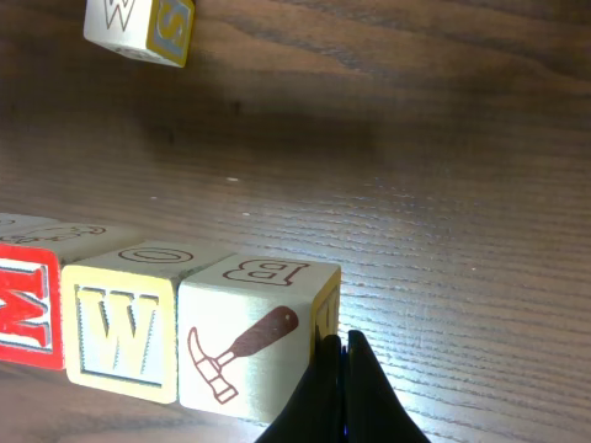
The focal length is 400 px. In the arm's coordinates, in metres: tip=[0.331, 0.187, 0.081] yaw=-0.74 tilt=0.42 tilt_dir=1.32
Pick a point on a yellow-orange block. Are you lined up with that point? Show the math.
Yellow-orange block: at (124, 332)
Where the gripper would land: (373, 285)
Error right in the image: about -0.041 m
Error up in the image: about 0.011 m, after correcting for the viewing angle (in raw pixels, the point is below the landing spot)
Image right, in the arm's axes = (cos(yaw), sin(yaw)) = (cos(-0.74), sin(-0.74)) = (0.738, -0.674)
Image up, in the arm's axes = (-sin(yaw), cos(yaw)) = (0.674, 0.738)
Move = error right * image right + error up * image up = -0.041 * (0.738, -0.674) + 0.011 * (0.674, 0.738) = (-0.023, 0.036) m
New position = tip + move = (0.331, 0.187) + (-0.023, 0.036) = (0.308, 0.223) m
Length of the move = sqrt((-0.023)^2 + 0.036^2) = 0.043 m
Lined up (within 0.02 m)? 0.043 >= 0.02, so no
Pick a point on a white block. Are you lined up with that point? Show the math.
White block: at (244, 351)
Where the gripper would land: (373, 285)
Error right in the image: about -0.016 m
Error up in the image: about 0.009 m, after correcting for the viewing angle (in raw pixels, the point is below the landing spot)
Image right, in the arm's axes = (cos(yaw), sin(yaw)) = (cos(-0.74), sin(-0.74)) = (0.738, -0.674)
Image up, in the arm's axes = (-sin(yaw), cos(yaw)) = (0.674, 0.738)
Move = error right * image right + error up * image up = -0.016 * (0.738, -0.674) + 0.009 * (0.674, 0.738) = (-0.006, 0.017) m
New position = tip + move = (0.331, 0.187) + (-0.006, 0.017) = (0.325, 0.204) m
Length of the move = sqrt((-0.006)^2 + 0.017^2) = 0.018 m
Lined up (within 0.02 m)? 0.018 < 0.02, so yes
